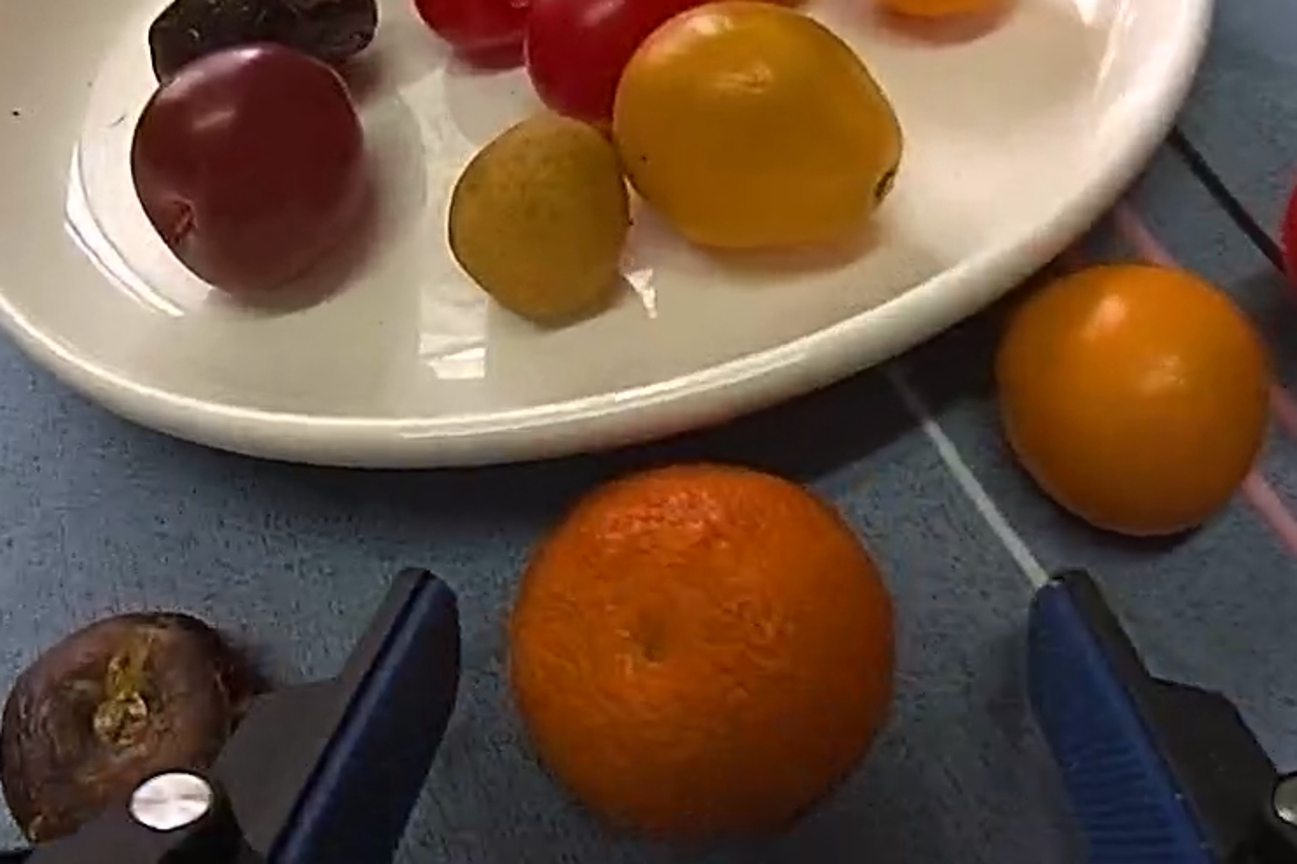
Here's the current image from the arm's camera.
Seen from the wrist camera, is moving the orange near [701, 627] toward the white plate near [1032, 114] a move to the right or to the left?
Right
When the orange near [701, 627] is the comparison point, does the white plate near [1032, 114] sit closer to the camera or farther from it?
Farther
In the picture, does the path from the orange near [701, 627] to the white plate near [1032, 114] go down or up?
Up
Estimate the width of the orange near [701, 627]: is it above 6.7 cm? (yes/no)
No
